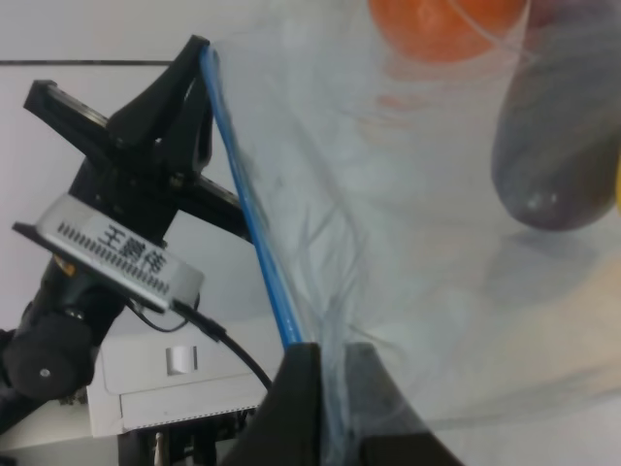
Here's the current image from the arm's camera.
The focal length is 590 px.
Query: Does the gap between the lens and the spot at x=183, y=400 exceed 160 cm? Reply YES or NO.
Result: NO
Query: how far the spot at x=179, y=408 from the spot at x=227, y=398
Answer in centimeters.
Result: 5.8 cm
Query: Estimate how far from the lens the spot at x=77, y=68 is. Answer in centimeters.
Result: 53.2 cm
Query: Is it more than 40 cm from the camera to the spot at x=179, y=408? Reply YES or NO.
Result: YES
Query: Is the distance from the camera to the spot at x=227, y=398 greater than the distance to the spot at x=90, y=37? Reply YES or NO.
Result: YES
Query: How much distance lies between the spot at x=183, y=400 and the spot at x=90, y=37, point to point, in centimeters?
Result: 41.7 cm
